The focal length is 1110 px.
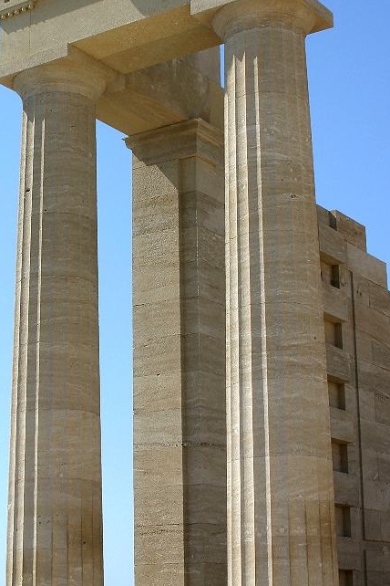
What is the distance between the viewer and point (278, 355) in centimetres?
2454

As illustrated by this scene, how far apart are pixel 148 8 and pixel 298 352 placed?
10.5m

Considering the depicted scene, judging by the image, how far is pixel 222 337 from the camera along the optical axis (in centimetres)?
3427

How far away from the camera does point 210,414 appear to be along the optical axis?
3287 cm

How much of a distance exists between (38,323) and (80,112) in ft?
20.5

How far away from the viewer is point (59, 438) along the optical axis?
2792 cm

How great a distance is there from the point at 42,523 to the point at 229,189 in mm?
9427

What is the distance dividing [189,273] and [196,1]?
354 inches

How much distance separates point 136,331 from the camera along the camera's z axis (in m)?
34.4

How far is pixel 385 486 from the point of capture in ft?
120

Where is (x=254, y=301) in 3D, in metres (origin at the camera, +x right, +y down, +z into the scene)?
(1.35, 0.20, 25.10)

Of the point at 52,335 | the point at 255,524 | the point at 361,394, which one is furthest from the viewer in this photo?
the point at 361,394

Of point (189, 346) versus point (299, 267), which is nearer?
point (299, 267)

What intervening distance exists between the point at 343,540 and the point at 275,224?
40.8 feet

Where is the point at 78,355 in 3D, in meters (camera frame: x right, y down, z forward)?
(-3.02, 1.62, 28.73)

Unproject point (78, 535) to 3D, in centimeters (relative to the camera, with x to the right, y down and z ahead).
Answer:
(-290, 604, 2766)

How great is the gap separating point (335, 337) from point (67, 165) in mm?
11130

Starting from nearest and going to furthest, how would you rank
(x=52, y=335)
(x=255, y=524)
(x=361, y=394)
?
(x=255, y=524), (x=52, y=335), (x=361, y=394)

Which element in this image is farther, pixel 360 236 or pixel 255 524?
pixel 360 236

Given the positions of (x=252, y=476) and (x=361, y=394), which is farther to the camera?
(x=361, y=394)

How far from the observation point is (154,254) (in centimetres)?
3456

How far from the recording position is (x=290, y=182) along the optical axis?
2589 centimetres

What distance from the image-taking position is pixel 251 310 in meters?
25.1
